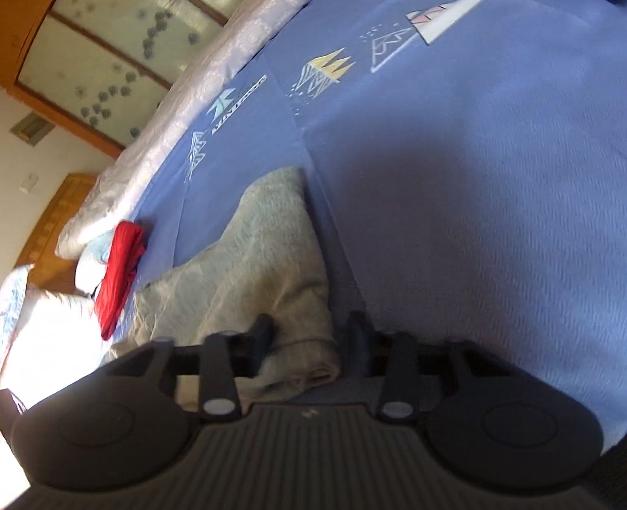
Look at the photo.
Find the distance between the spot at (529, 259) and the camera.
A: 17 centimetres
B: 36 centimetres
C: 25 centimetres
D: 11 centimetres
D: 11 centimetres
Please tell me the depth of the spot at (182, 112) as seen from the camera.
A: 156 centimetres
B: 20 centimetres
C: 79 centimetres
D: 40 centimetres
C: 79 centimetres
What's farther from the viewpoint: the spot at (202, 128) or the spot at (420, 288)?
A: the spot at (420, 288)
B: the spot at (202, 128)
B: the spot at (202, 128)
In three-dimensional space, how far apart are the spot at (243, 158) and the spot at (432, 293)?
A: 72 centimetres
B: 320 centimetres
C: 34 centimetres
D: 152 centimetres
C: 34 centimetres
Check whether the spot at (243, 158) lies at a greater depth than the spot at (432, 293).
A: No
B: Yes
B: Yes
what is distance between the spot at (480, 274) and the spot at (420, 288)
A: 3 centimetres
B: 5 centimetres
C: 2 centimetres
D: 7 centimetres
A: 3 centimetres
